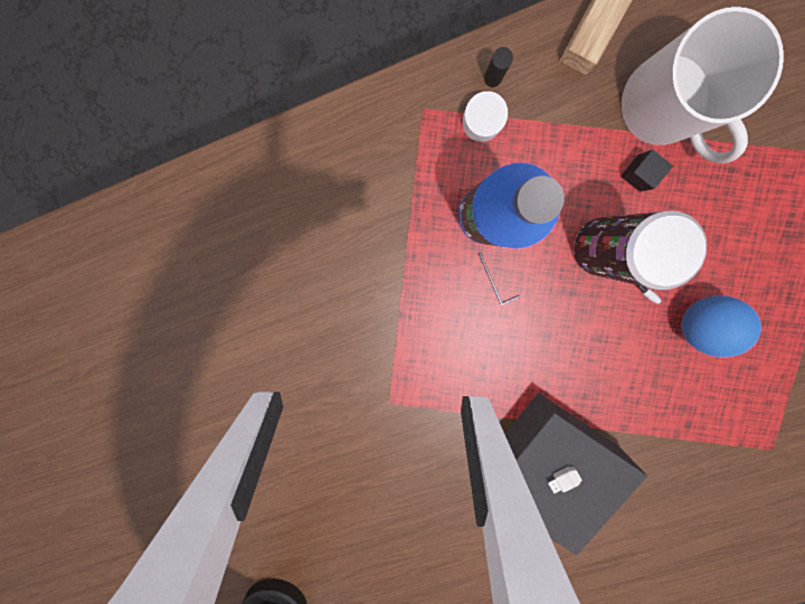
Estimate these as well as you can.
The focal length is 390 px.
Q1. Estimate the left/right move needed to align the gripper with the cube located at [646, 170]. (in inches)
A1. Right 10.2 in

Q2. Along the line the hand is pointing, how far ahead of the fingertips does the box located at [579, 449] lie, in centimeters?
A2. About 17.5 cm

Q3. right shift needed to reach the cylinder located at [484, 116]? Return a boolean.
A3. True

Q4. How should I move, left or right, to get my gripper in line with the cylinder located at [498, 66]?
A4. Right

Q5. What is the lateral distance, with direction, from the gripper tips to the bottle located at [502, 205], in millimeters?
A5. Right 81 mm

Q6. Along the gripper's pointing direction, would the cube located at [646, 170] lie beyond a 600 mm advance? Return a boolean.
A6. False

